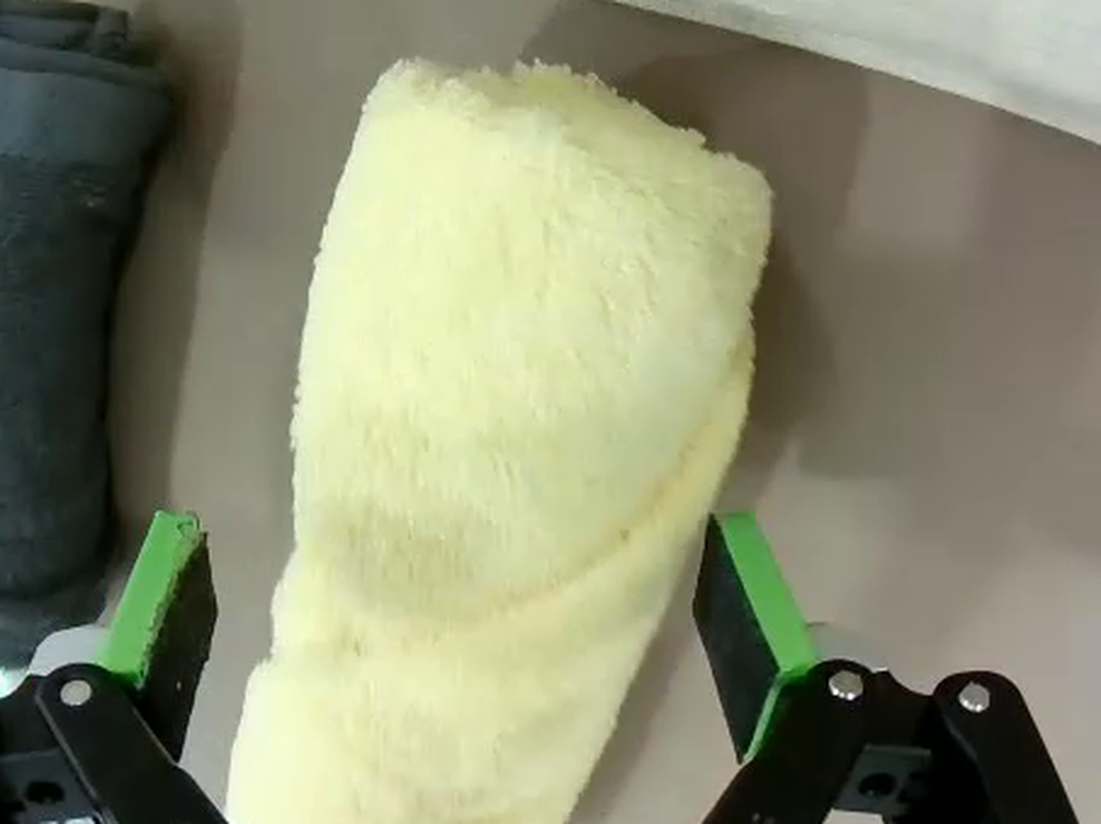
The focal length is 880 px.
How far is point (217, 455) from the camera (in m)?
0.256
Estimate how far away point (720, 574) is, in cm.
13.2
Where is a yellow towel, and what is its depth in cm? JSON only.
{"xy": [528, 341], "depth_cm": 12.8}
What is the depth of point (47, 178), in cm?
19.8
